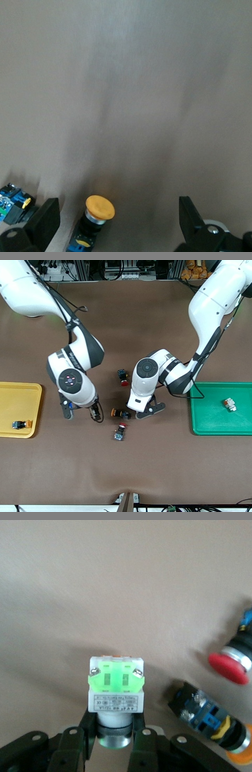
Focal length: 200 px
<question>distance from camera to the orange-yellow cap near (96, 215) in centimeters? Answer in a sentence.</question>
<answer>Seen from the camera, the orange-yellow cap near (96, 215) lies at a depth of 23.2 cm.</answer>
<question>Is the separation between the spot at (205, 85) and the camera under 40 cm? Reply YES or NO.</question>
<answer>YES</answer>
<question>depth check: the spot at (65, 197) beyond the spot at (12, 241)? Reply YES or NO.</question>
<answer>YES</answer>
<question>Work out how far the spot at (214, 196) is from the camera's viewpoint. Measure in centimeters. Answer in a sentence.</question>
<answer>From where the picture was taken, the spot at (214, 196) is about 26.8 cm away.</answer>
